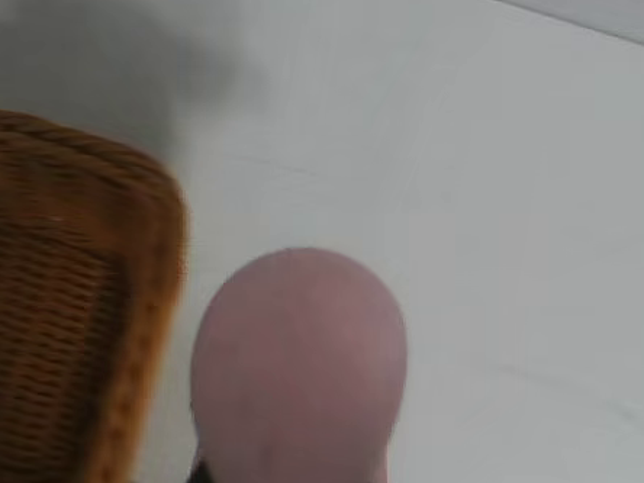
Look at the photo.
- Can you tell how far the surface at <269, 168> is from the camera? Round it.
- 37 centimetres.
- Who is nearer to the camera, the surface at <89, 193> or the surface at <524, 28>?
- The surface at <89, 193>.
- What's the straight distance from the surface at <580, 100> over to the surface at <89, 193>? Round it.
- 24 centimetres.
